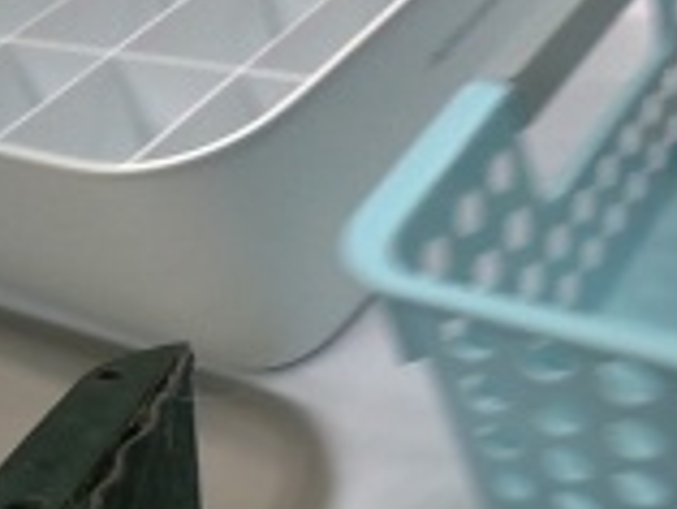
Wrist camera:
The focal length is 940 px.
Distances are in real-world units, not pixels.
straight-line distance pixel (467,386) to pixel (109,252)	12.1 centimeters
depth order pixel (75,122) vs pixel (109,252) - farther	pixel (75,122)
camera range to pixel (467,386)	17.6 centimeters
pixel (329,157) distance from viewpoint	24.6 centimeters
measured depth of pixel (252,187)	23.1 centimeters
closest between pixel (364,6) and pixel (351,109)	pixel (351,109)
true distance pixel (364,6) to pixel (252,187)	13.4 centimeters
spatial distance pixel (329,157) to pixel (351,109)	1.4 centimeters
